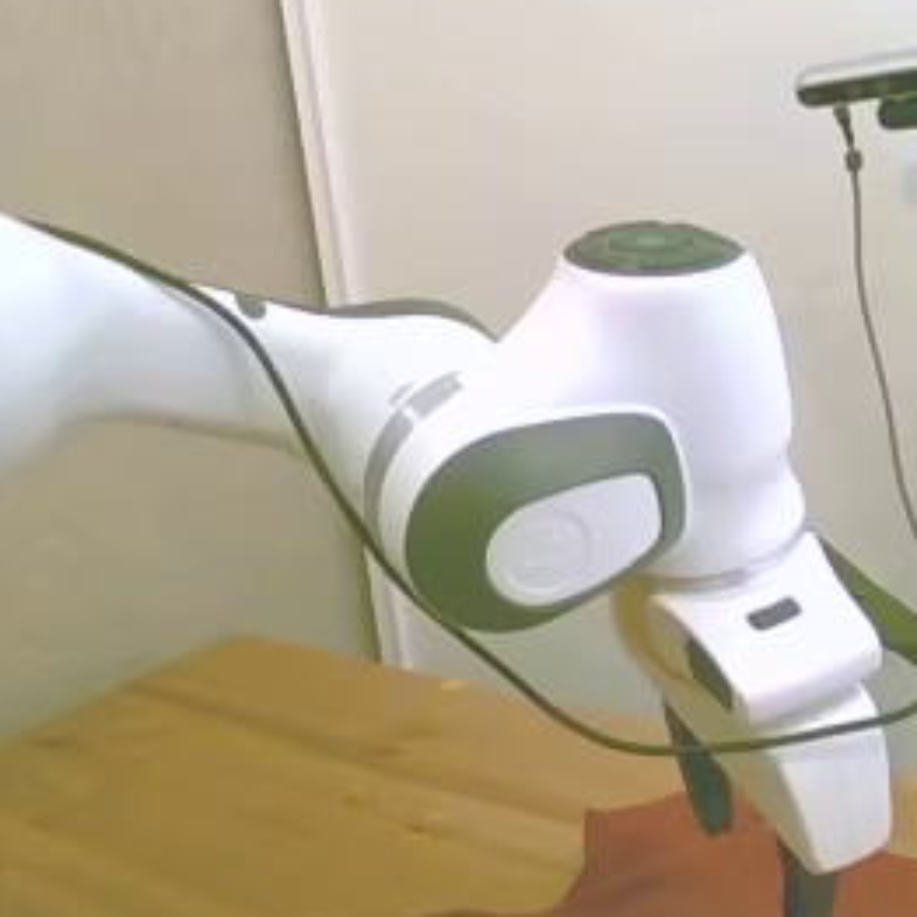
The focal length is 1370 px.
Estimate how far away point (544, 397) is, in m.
0.499
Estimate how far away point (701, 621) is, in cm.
55.2
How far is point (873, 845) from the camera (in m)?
0.554
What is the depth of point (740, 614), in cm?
54.9
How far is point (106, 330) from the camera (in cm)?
49.4
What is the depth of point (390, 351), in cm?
57.2
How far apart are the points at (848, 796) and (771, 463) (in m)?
0.135
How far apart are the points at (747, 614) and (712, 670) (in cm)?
2.7
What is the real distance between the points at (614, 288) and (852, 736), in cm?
20.0
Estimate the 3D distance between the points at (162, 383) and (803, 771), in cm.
29.4
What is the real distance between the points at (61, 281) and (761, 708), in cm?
29.9
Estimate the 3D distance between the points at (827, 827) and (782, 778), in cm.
2.9
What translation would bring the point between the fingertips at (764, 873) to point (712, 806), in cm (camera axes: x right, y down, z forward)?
-2.1, -2.7, 2.5
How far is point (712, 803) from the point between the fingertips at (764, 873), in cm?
4.4
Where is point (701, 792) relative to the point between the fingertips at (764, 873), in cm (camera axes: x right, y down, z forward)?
-2.8, -3.6, 1.9
